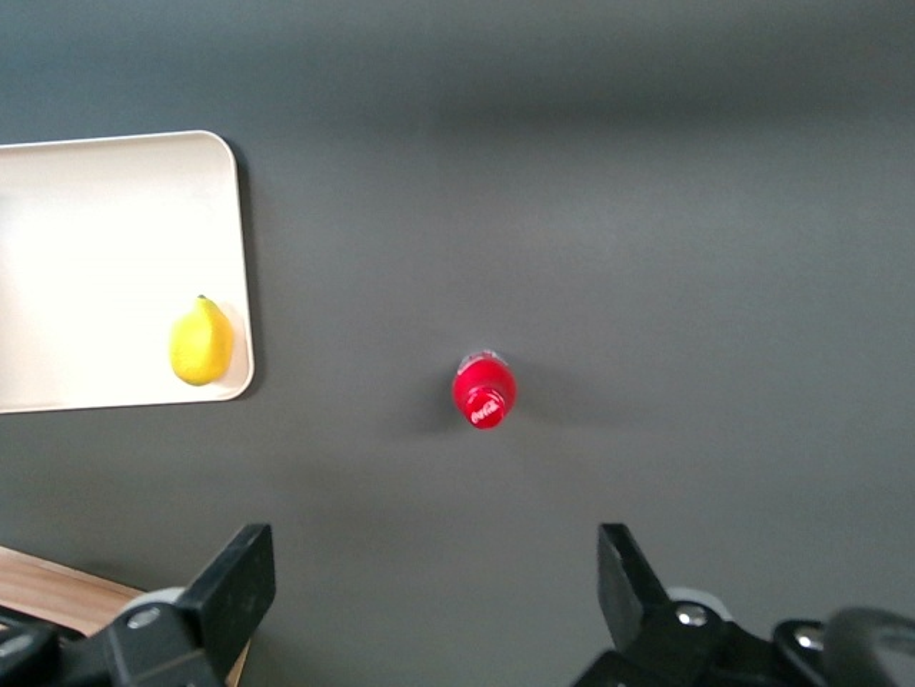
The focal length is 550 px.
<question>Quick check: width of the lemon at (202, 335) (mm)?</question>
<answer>63mm</answer>
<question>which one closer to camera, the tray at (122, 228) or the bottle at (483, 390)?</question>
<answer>The bottle</answer>
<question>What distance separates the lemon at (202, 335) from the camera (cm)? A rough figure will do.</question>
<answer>51cm</answer>
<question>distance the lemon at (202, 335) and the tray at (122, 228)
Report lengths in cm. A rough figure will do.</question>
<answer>15cm</answer>
